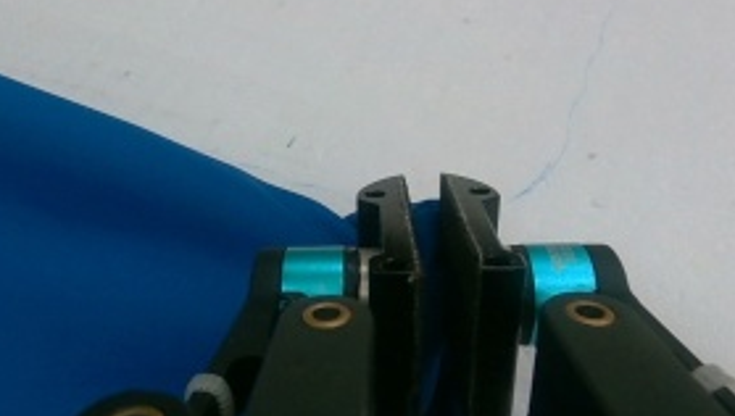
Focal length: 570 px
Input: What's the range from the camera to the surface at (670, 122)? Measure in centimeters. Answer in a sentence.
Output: From the lens, the surface at (670, 122) is about 16.1 cm away.
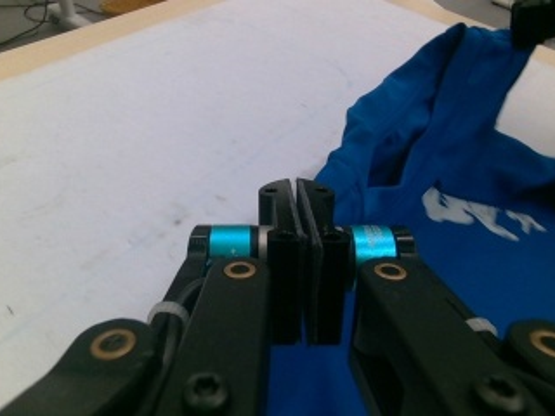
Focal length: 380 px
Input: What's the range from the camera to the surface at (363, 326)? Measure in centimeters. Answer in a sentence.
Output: From the lens, the surface at (363, 326) is about 7.5 cm away.
